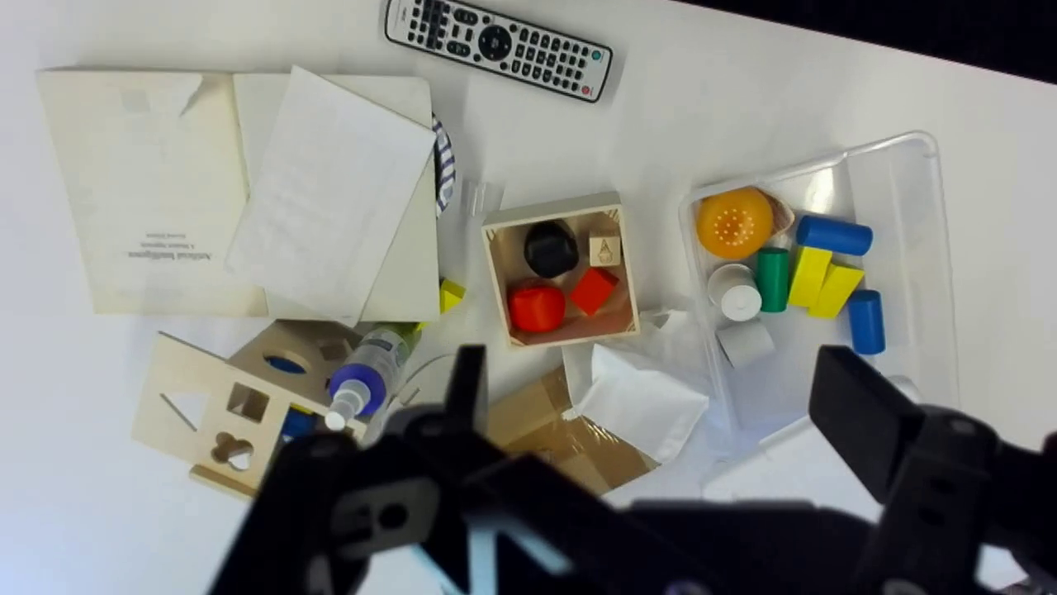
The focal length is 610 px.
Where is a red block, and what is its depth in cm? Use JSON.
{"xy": [596, 286], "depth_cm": 60.9}
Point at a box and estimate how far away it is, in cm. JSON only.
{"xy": [592, 211], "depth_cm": 57.0}
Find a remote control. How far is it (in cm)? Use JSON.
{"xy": [460, 31], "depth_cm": 54.3}
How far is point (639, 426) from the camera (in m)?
0.568
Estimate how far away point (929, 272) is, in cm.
61.1
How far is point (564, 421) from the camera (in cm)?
65.3
